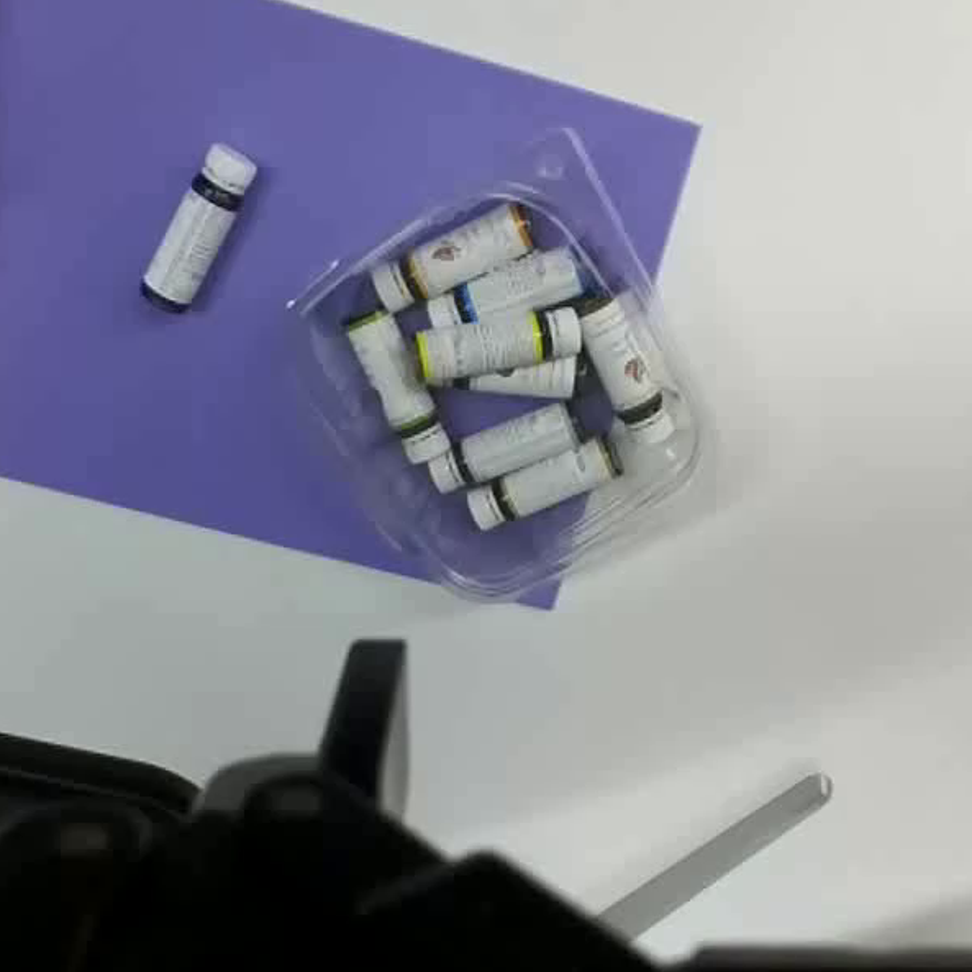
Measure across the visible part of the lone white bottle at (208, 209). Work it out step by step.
True size ≈ 7.8 cm
Edges: (160, 304), (238, 153)
Size in pixels = √((238 - 160)² + (304 - 153)²) = 170 px
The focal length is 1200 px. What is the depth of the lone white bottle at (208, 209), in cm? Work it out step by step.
Depth = focal length · true size / size in pixels = 1200 · 7.8 / 170 = 55.1 cm
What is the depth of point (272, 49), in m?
0.538
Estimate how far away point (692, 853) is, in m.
0.731
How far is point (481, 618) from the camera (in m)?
0.661
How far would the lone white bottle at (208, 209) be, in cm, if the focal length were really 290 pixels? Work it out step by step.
Depth = focal length · true size / size in pixels = 290 · 7.8 / 170 = 13.3 cm
